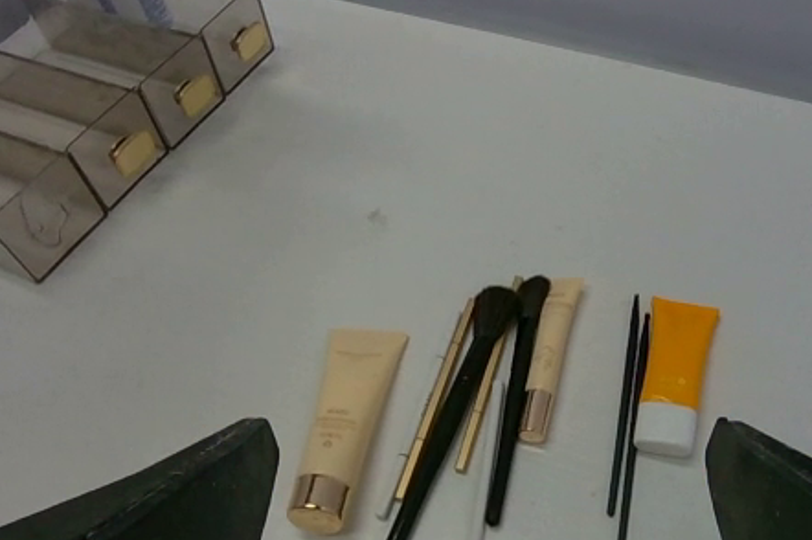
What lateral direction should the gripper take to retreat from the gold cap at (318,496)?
Right.

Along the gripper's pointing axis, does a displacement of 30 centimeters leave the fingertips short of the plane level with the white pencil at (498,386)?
No.

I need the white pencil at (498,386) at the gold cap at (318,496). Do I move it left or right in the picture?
Left.

